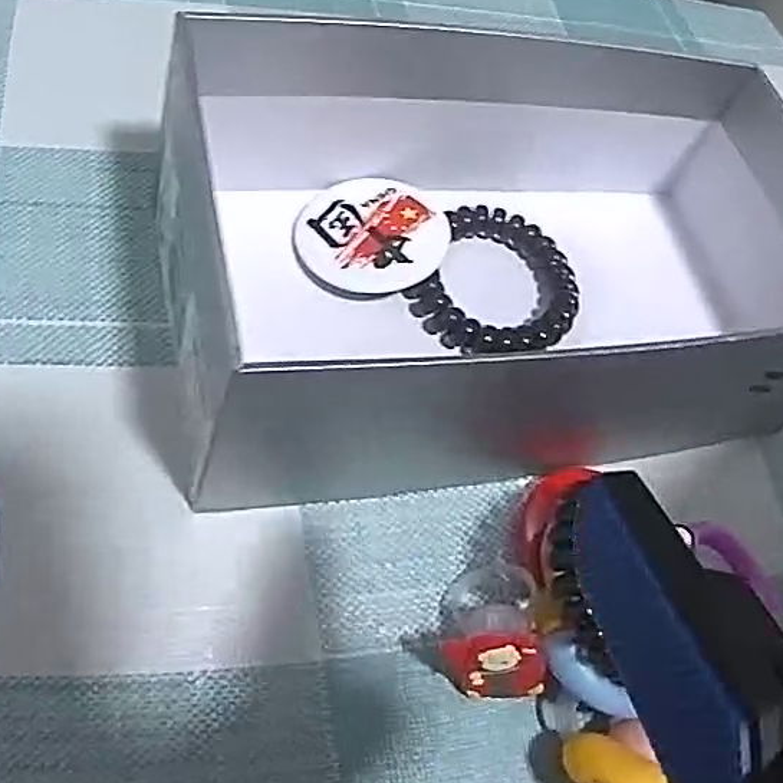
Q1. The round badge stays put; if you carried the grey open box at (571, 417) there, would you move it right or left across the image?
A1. left

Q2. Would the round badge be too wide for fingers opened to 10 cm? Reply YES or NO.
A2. NO

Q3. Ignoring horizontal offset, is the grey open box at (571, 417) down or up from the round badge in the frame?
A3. down

